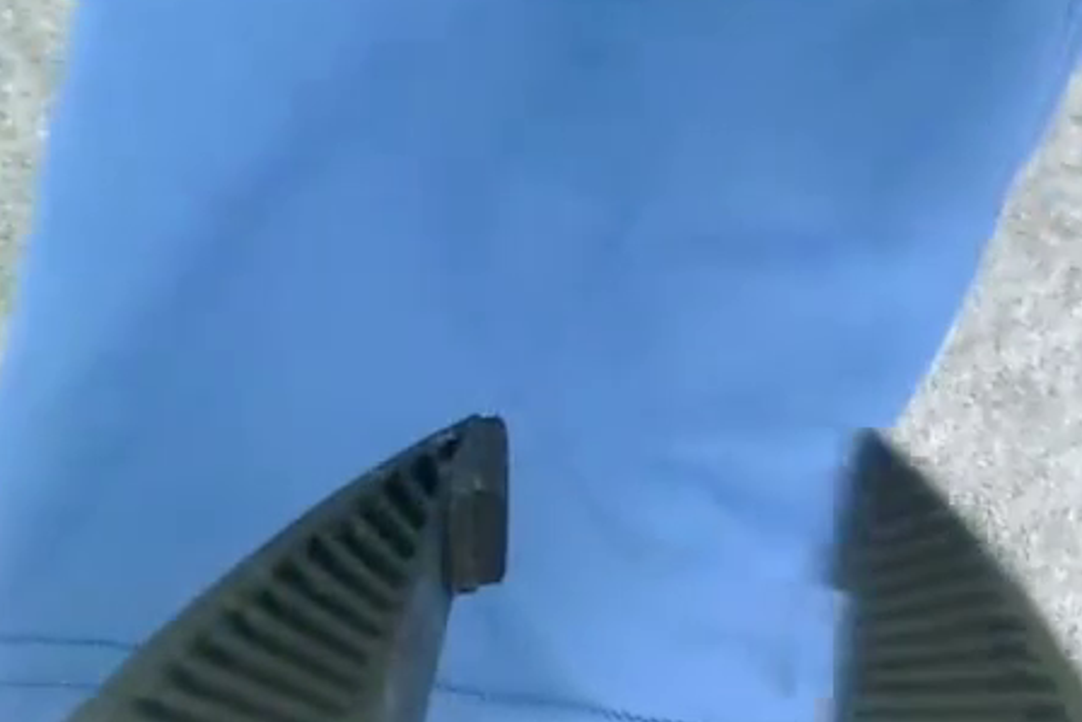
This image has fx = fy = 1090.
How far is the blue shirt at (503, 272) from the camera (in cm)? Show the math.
Physical size ≈ 14.6 cm
Edge pixels: (45, 164), (926, 372)
Size in the image = √((926 − 45)² + (372 − 164)²) = 905 px
Distance from the camera = focal length × physical size ÷ size in the image = 1090 × 14.6 ÷ 905 = 17.6 cm
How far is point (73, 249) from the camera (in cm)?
16.7
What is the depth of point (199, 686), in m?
0.087
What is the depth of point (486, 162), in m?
0.176
